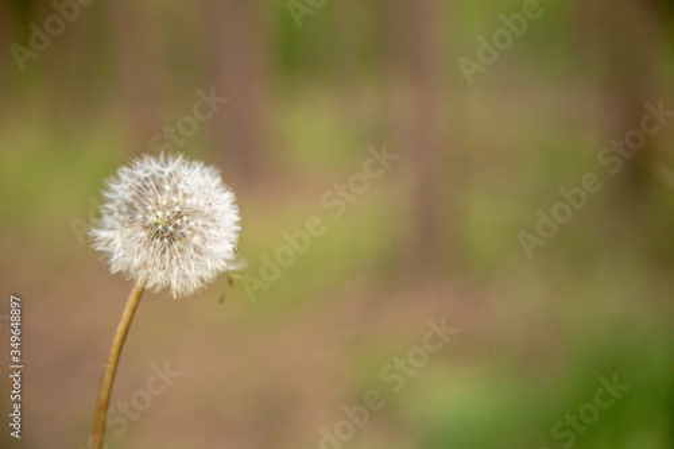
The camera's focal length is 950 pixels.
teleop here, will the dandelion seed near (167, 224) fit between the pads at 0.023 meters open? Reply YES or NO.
NO
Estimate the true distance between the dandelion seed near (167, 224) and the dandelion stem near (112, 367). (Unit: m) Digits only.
0.053
